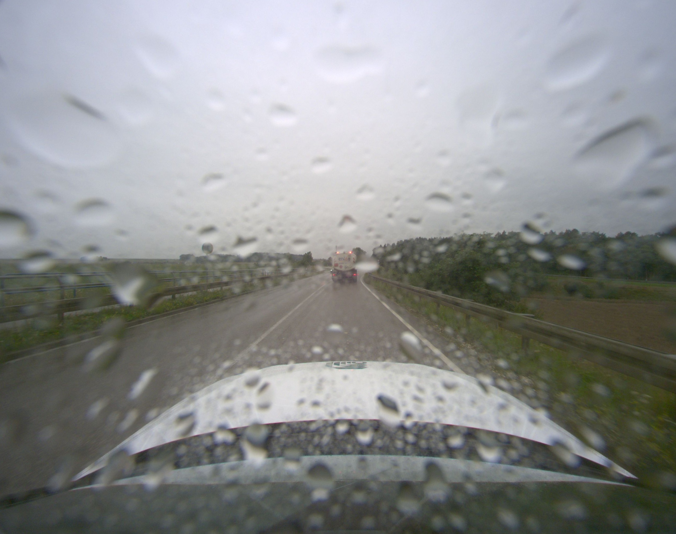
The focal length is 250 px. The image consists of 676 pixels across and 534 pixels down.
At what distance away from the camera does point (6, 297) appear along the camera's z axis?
7.61 metres

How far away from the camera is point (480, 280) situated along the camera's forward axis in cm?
1447

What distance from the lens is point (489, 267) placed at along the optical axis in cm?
1549

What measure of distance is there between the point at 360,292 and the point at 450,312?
16589mm

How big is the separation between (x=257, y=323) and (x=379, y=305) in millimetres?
4707

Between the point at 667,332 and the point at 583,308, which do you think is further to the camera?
the point at 583,308

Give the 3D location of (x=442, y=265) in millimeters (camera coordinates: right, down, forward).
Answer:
(6186, 0, 15619)

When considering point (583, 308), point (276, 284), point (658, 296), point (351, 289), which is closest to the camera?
point (276, 284)

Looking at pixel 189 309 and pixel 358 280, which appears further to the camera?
pixel 358 280

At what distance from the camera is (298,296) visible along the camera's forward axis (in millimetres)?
13161

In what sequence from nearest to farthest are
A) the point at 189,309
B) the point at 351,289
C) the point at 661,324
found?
the point at 189,309
the point at 351,289
the point at 661,324

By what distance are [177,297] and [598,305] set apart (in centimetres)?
8551

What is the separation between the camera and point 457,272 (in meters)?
14.1

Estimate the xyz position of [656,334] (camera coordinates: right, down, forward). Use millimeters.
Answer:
(46267, 10124, 37366)

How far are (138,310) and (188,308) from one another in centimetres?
173

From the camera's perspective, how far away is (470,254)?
1377cm

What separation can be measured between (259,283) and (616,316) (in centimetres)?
6823

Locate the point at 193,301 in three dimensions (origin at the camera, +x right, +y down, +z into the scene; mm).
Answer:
(-6030, 1435, 10186)

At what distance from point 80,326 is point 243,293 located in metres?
8.74

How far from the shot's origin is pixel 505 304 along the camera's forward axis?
14.2 metres

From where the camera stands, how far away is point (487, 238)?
14847 mm

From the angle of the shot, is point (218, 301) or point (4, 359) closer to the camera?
point (4, 359)

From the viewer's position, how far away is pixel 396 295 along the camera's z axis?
12.5m
